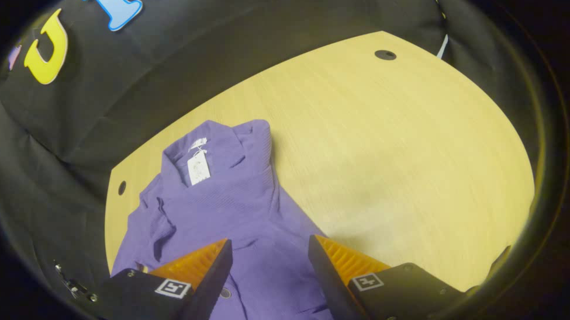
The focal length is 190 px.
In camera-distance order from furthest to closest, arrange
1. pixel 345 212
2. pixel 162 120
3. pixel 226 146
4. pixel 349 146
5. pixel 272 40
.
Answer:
pixel 162 120 > pixel 272 40 > pixel 226 146 > pixel 349 146 > pixel 345 212

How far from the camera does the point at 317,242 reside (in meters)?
0.136

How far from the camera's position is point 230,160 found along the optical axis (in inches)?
12.95

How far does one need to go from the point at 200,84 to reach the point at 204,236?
0.444 metres

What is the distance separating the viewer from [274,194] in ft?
0.862

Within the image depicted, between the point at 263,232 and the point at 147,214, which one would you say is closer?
the point at 263,232

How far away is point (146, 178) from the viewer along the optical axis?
428mm

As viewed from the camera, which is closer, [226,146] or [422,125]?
[422,125]

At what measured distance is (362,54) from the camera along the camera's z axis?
39.2 centimetres

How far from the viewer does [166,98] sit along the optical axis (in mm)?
448

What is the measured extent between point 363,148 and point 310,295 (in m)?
0.247

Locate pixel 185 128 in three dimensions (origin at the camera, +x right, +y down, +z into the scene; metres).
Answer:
(-0.281, -0.101, 0.474)

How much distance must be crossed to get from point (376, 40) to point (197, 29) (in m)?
0.507

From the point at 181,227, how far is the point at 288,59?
55.1cm

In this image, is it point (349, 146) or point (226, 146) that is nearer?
point (349, 146)

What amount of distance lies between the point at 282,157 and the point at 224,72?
340mm

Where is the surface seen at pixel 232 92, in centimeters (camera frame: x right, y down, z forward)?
(-14.4, -21.5, 48.0)

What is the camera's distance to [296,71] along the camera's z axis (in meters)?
0.432

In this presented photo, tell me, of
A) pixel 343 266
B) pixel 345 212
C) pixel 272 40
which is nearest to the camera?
pixel 343 266

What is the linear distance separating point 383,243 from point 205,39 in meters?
0.569

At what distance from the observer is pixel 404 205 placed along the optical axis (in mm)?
207

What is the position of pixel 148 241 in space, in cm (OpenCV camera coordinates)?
(-28.0, 20.1, 28.4)

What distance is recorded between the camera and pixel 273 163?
31.2 cm
